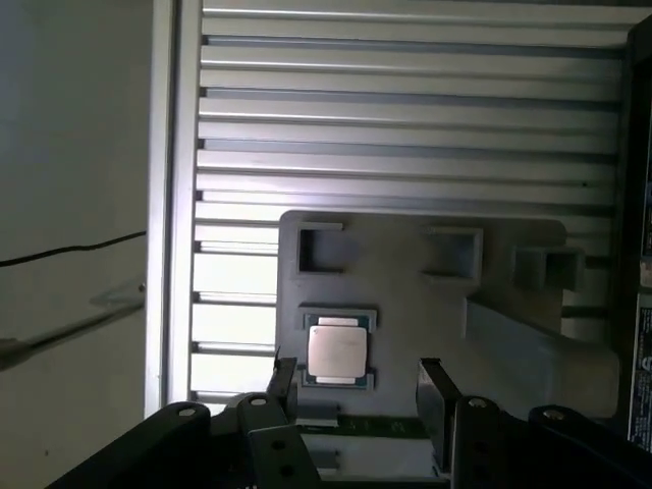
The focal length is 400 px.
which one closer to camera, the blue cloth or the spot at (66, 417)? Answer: I don't see the blue cloth anywhere in the frame.
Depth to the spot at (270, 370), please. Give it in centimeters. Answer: 31.6 cm
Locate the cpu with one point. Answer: (337, 350)
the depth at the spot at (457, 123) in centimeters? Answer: 30.7 cm
